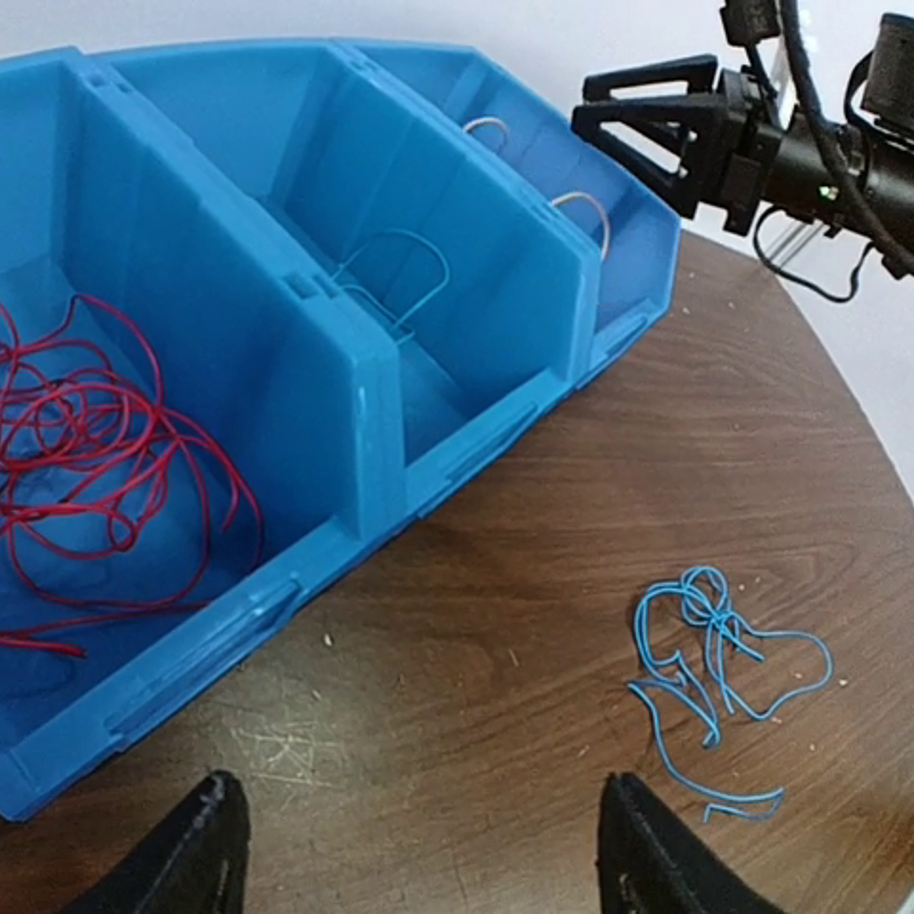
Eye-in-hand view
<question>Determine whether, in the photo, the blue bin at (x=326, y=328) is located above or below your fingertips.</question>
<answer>above</answer>
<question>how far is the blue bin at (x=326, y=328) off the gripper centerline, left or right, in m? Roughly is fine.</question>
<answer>left by 0.03 meters</answer>
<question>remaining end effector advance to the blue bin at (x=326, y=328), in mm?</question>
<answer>115 millimeters</answer>
